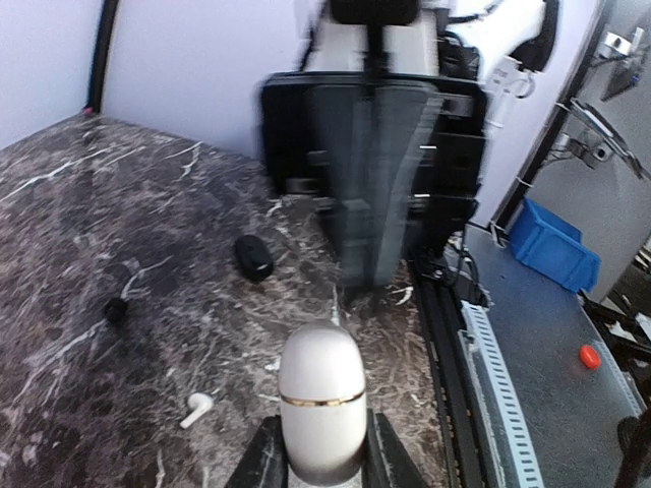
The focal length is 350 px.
The distance between the lens and the spot at pixel (x=563, y=303) is 62 cm.
The spot at pixel (x=490, y=303) appears at a camera distance of 51 cm.
The range offset of the spot at pixel (x=549, y=263) beyond the spot at pixel (x=220, y=211) is 20 cm.
The spot at pixel (x=397, y=422) is at a depth of 29 cm.
The distance from the camera to the spot at pixel (x=264, y=370) is 29 cm.
The camera sees the spot at pixel (x=257, y=424) at a depth of 25 cm.
The distance separating the spot at pixel (x=264, y=370) and the spot at pixel (x=257, y=424) is roughly 6 cm.
